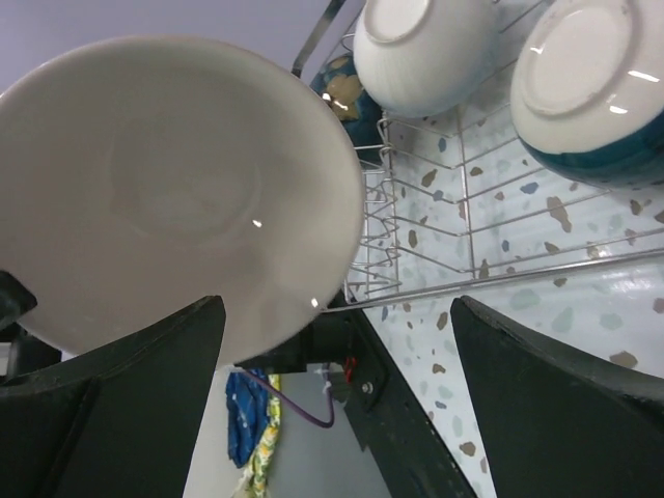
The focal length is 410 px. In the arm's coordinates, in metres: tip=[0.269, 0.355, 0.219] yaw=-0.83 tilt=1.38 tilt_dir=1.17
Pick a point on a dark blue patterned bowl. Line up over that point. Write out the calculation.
Dark blue patterned bowl: at (337, 83)
Going straight down, the gripper lands at: (336, 304)
Gap right in the picture: about -0.169 m
Gap up in the picture: about 0.227 m
Picture right, in the arm's axes = (cos(yaw), sin(yaw)) = (cos(-0.83), sin(-0.83)) = (0.675, -0.738)
Picture up, in the arm's axes = (-sin(yaw), cos(yaw)) = (0.738, 0.675)
Move = gap right * picture right + gap up * picture up = -0.169 * (0.675, -0.738) + 0.227 * (0.738, 0.675) = (0.053, 0.278) m
Target = tip + move = (0.269, 0.355) + (0.053, 0.278) = (0.322, 0.633) m
Length of the move = sqrt(0.053^2 + 0.278^2) = 0.283 m
Lined up before moving (within 0.02 m)? 0.283 >= 0.02, so no
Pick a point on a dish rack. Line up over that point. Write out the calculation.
Dish rack: at (467, 215)
Going straight down, the gripper lands at: (336, 304)
Gap right in the picture: about -0.136 m (as if seen from straight overhead; perspective puts the point's pixel right of the landing spot)
Gap up in the picture: about 0.104 m
Picture right, in the arm's axes = (cos(yaw), sin(yaw)) = (cos(-0.83), sin(-0.83)) = (0.675, -0.738)
Picture up, in the arm's axes = (-sin(yaw), cos(yaw)) = (0.738, 0.675)
Move = gap right * picture right + gap up * picture up = -0.136 * (0.675, -0.738) + 0.104 * (0.738, 0.675) = (-0.015, 0.171) m
Target = tip + move = (0.269, 0.355) + (-0.015, 0.171) = (0.254, 0.526) m
Length of the move = sqrt((-0.015)^2 + 0.171^2) = 0.172 m
Lined up before moving (within 0.02 m)? 0.172 >= 0.02, so no
